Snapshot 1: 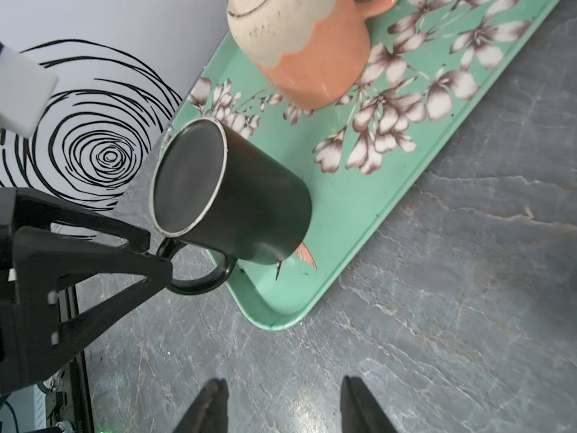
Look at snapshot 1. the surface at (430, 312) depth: 184 millimetres
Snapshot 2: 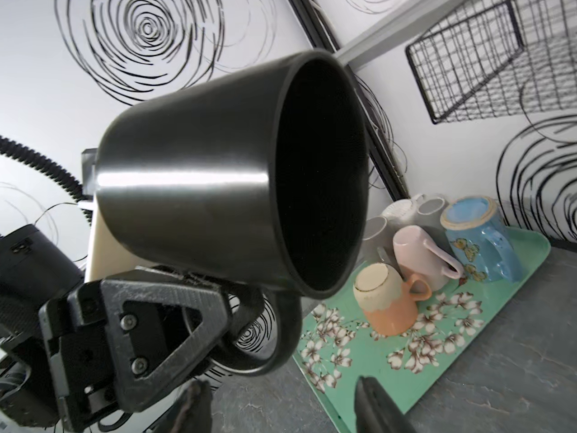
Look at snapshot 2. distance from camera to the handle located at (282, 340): 122 millimetres
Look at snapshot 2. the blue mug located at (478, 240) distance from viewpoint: 476 millimetres
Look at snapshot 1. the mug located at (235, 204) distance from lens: 186 millimetres
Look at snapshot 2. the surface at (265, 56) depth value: 706 millimetres
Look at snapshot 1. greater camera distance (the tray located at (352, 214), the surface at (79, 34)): The surface at (79, 34)
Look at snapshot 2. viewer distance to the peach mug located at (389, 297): 506 millimetres
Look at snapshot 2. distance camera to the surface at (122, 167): 105 millimetres
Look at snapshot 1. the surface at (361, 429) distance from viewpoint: 72 millimetres
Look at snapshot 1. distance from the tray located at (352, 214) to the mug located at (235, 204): 90 millimetres
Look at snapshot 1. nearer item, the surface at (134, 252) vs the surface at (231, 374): The surface at (134, 252)
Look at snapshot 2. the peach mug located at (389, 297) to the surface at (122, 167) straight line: 482 millimetres
